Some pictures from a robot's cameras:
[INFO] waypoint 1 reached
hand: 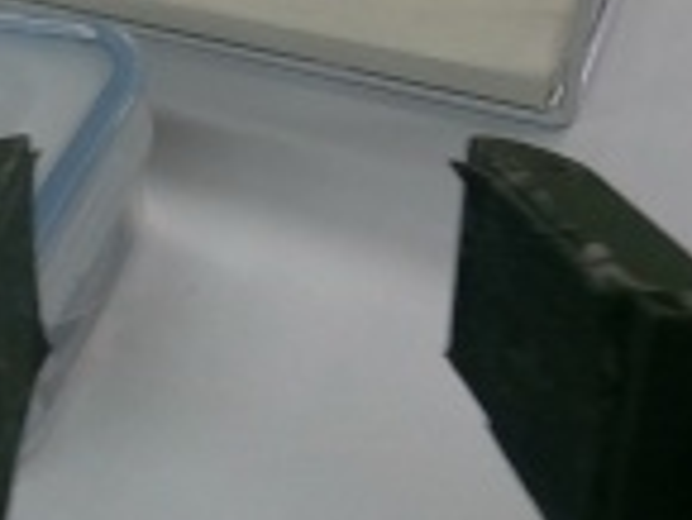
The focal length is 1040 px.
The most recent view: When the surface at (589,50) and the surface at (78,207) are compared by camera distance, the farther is the surface at (589,50).
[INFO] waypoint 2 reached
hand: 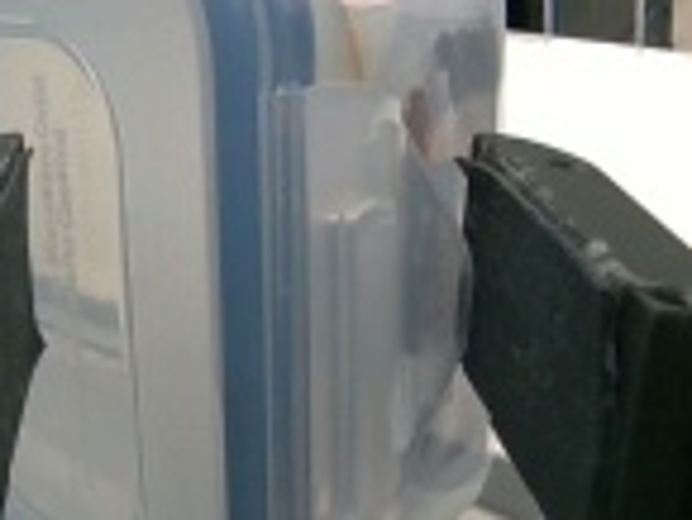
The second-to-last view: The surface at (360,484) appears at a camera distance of 7.6 inches.
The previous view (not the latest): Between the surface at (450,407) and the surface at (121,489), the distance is 2.5 inches.
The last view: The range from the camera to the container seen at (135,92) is 3.6 inches.
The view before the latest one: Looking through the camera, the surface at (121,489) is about 7.6 inches away.
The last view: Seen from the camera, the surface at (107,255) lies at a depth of 3.9 inches.
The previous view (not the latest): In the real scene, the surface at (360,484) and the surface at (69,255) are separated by 2.6 inches, point to point.
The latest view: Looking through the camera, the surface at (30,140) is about 4.1 inches away.
